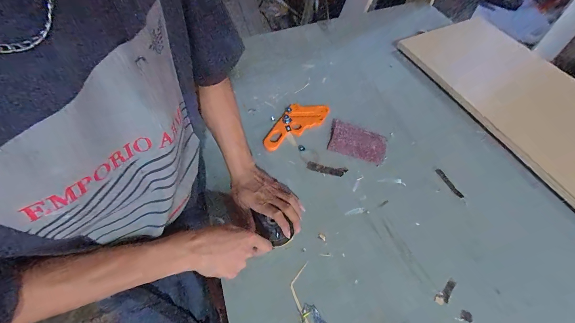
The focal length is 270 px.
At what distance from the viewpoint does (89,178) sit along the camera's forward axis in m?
0.25

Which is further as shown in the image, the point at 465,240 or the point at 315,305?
the point at 465,240

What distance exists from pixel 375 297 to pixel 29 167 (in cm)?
46.2

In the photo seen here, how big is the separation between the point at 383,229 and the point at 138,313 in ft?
3.79

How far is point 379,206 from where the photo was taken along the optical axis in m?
0.53

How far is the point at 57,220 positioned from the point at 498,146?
775 millimetres

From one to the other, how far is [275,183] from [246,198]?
6.8 cm

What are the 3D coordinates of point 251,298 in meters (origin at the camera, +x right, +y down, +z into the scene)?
(-0.057, 0.216, 0.425)

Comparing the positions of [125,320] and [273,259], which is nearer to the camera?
[273,259]

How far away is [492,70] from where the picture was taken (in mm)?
865

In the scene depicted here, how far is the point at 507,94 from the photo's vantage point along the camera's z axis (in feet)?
2.71

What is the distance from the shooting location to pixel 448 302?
0.43 metres

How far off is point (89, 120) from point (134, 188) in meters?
0.11

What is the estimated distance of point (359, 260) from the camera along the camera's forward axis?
468mm

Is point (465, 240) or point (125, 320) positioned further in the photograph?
point (125, 320)

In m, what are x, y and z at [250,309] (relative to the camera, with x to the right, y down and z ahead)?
(-0.058, 0.230, 0.415)

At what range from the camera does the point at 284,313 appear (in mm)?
417

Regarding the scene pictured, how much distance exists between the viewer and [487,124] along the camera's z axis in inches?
24.89

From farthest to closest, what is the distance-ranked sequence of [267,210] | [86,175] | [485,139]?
[485,139] > [267,210] > [86,175]

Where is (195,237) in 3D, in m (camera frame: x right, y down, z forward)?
(-0.130, 0.107, 0.378)

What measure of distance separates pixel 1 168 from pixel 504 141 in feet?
2.64

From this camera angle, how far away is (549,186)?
53.5 centimetres

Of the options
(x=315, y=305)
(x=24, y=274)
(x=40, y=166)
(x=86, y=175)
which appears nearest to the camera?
(x=40, y=166)
